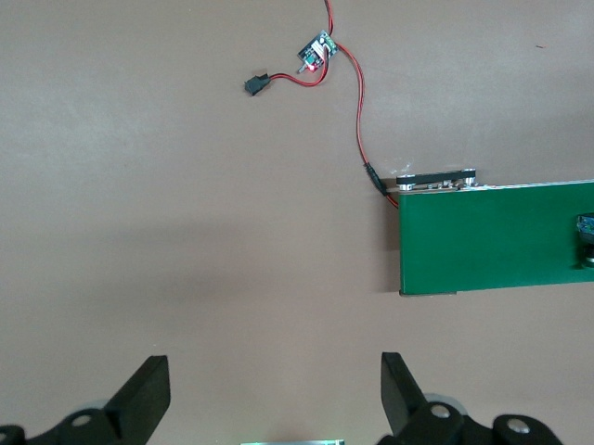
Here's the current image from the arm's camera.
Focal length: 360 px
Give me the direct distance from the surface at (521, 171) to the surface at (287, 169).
36.8 cm
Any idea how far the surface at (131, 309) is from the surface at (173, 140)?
29.7 cm
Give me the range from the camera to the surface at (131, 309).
61.5 cm
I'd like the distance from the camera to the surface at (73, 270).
60.2 cm
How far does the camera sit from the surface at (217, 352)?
62.9 cm
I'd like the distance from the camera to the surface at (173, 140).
55.9 cm
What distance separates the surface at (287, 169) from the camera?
56.6 cm
